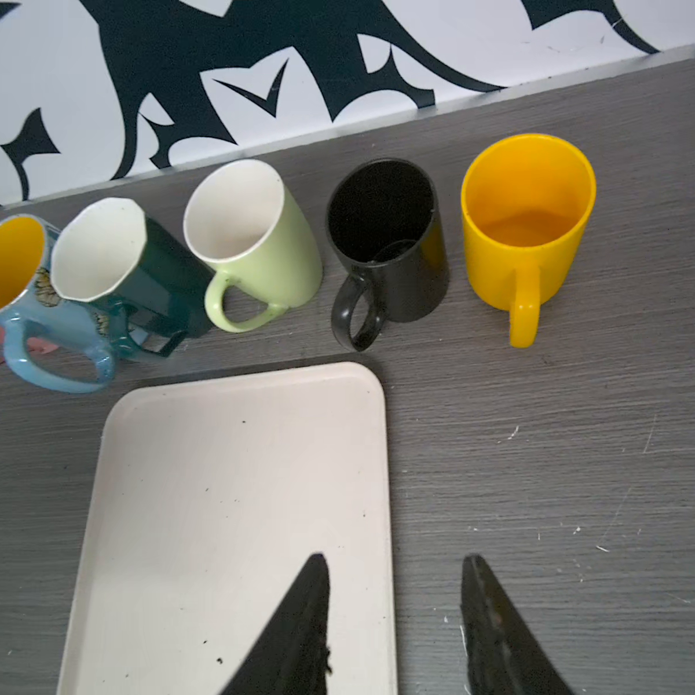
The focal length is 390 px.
How far left/right must the TCP travel to sit in line with the handle at (356,285)? (in millimetres) Answer in JSON. Positive means right.
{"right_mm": -24}
In which direction and by how much should the end effector translate sideways to align with the yellow mug? (in millimetres) Answer in JSON. Use signs: + is right.
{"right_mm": 103}
Question for the scene: gripper goes 100 mm ahead in its facing direction — is the handle at (356,285) still beyond it? Answer in JSON.
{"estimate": true}
To aim the TCP right at the yellow mug, is that up or down in the image? Answer in JSON.
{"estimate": "up"}
Need depth of the yellow mug from the camera. (in millimetres) Answer in JSON.
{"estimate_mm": 284}
